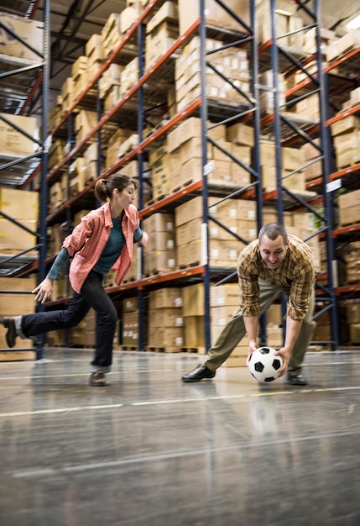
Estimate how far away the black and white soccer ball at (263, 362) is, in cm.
316.8
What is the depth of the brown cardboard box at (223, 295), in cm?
602.0
